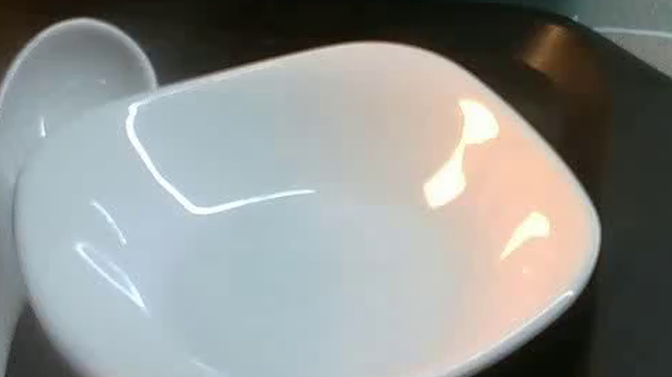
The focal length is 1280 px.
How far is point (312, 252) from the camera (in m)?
0.322
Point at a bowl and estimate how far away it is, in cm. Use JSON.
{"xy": [307, 225], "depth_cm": 33.0}
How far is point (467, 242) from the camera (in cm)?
31.7
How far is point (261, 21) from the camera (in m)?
0.416
